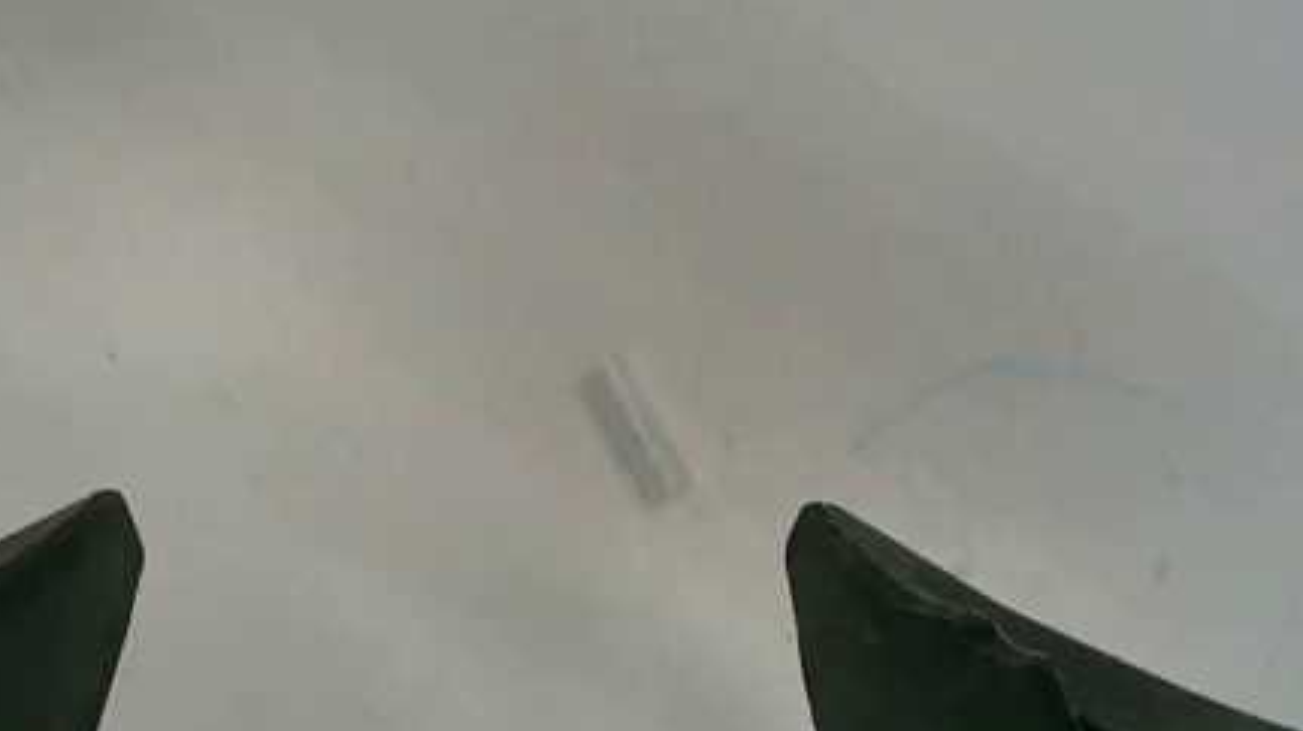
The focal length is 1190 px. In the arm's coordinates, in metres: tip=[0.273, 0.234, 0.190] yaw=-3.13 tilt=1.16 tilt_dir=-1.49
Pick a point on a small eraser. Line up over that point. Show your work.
Small eraser: at (618, 400)
Where the gripper would land: (586, 626)
Gap right in the picture ≈ 0.010 m
Gap up in the picture ≈ 0.060 m
Picture right, in the arm's axes = (cos(yaw), sin(yaw)) = (cos(-3.13), sin(-3.13)) = (-1.000, -0.012)
Picture up, in the arm's axes = (-sin(yaw), cos(yaw)) = (0.012, -1.000)
Move = gap right · picture right + gap up · picture up = 0.010 · (-1.000, -0.012) + 0.060 · (0.012, -1.000) = (-0.009, -0.060) m
Goal = tip + move = (0.273, 0.234) + (-0.009, -0.060) = (0.264, 0.174) m
Length of the move = √((-0.009)² + (-0.060)²) = 0.061 m
Lined up to begin with (within 0.02 m)? 0.061 ≥ 0.02, so no
